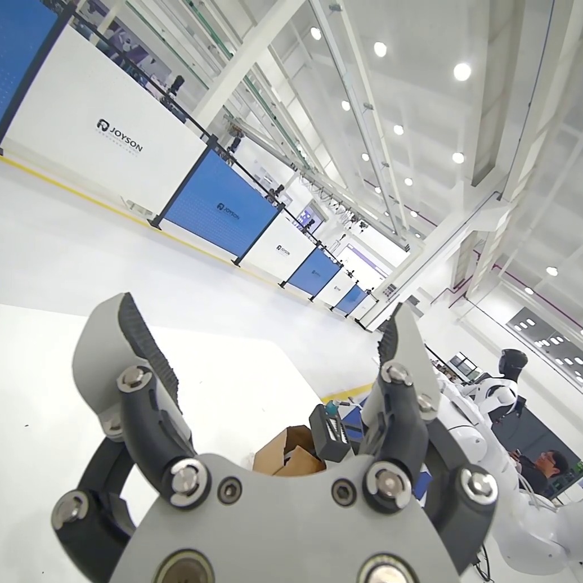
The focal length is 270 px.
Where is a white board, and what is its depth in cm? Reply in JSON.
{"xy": [84, 114], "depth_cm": 203.0}
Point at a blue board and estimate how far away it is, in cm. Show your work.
Pixel: (217, 205)
Edges: (203, 238), (244, 180)
Apparent span = √((244 − 203)² + (238 − 180)²) = 71 px
Real span ≈ 89.9 cm
Depth = focal length × real span / apparent span = 270 × 89.9 / 71 = 341.9 cm
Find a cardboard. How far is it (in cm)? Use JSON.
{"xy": [297, 465], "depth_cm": 37.4}
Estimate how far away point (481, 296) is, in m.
6.957
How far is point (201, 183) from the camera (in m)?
3.002
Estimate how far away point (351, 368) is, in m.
4.129
